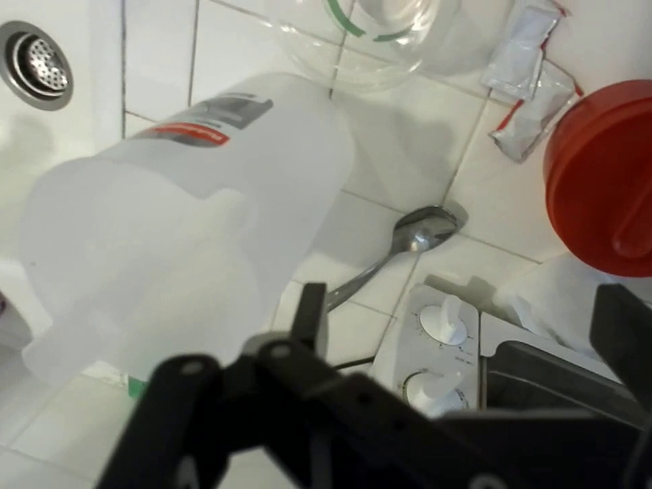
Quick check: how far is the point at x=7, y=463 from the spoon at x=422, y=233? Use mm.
My estimate is 494 mm.

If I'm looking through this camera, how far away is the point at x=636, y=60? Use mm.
The camera is 311 mm from the point at x=636, y=60.

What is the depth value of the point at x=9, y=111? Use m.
Close to 0.74 m.

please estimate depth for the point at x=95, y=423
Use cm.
About 60 cm.

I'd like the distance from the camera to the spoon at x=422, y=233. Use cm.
The camera is 40 cm from the spoon at x=422, y=233.

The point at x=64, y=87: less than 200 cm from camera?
yes

